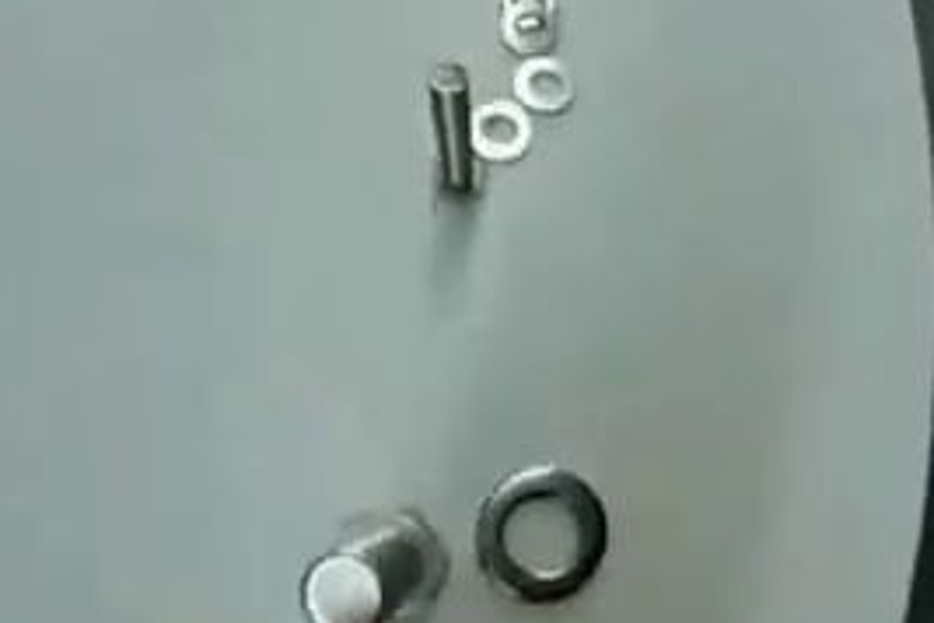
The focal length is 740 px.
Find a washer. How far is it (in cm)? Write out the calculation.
Location: (554, 484)
Edges: (494, 581), (588, 487)
Apparent size = sqrt((588 - 494)^2 + (581 - 487)^2) = 133 px
Physical size: about 3.8 cm
Depth = focal length * physical size / apparent size = 740 * 3.8 / 133 = 21.1 cm
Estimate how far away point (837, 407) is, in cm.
19.5
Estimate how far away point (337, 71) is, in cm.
24.1
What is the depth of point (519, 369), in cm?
21.4
